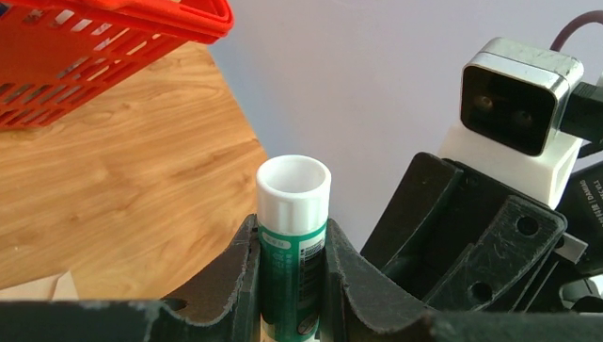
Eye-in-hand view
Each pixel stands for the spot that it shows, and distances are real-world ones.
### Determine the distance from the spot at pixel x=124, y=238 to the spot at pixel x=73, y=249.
Around 0.059m.

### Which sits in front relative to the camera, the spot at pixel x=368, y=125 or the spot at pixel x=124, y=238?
It looks like the spot at pixel x=124, y=238 is nearer.

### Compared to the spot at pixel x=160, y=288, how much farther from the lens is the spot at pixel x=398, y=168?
Roughly 0.302m.

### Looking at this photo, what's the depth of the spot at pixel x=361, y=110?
Roughly 0.757m from the viewpoint.

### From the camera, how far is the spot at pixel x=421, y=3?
Roughly 0.673m.

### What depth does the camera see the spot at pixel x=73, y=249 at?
It's roughly 0.396m from the lens.

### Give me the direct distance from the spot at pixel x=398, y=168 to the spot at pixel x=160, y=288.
~0.477m

